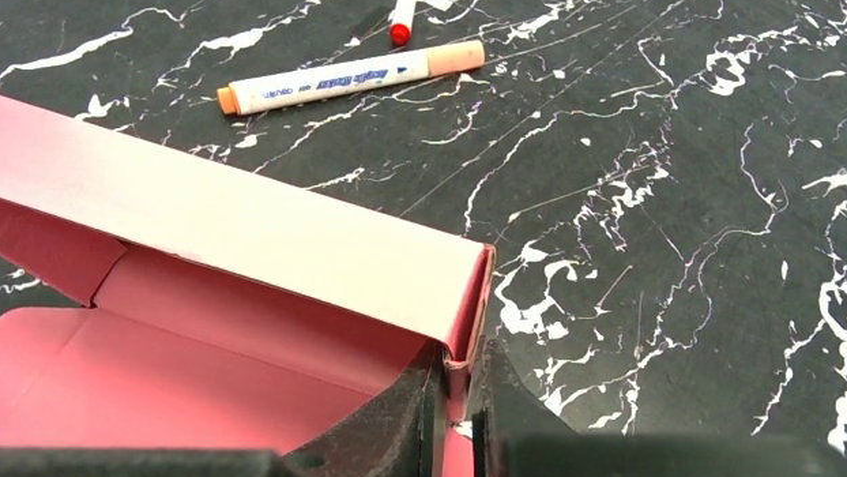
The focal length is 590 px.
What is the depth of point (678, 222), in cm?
25.2
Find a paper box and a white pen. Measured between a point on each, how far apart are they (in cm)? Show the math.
Paper box: pixel (198, 357), depth ≈ 18.2 cm
White pen: pixel (282, 90), depth ≈ 24.7 cm
Offset in the image plane ≈ 10.4 cm
Depth offset = 24.7 - 18.2 = 6.5 cm
Straight-line distance = sqrt(offset in the image plane^2 + depth offset^2) = sqrt(10.4^2 + 6.5^2) = 12.3 cm
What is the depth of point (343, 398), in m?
0.181
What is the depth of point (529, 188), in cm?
24.9
